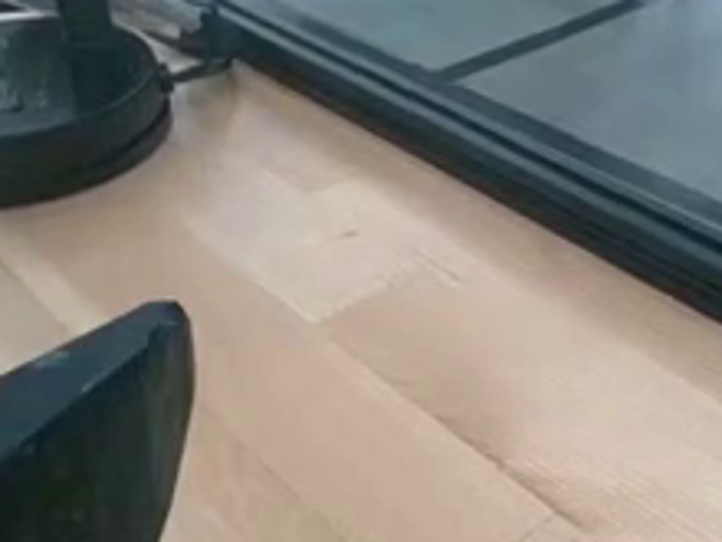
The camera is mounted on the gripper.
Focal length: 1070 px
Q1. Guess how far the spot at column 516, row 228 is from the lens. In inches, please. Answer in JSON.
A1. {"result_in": 16.0}

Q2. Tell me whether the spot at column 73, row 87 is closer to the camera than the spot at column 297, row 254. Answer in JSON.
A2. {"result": false}

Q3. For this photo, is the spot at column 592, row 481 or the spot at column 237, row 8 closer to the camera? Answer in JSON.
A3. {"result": "spot at column 592, row 481"}

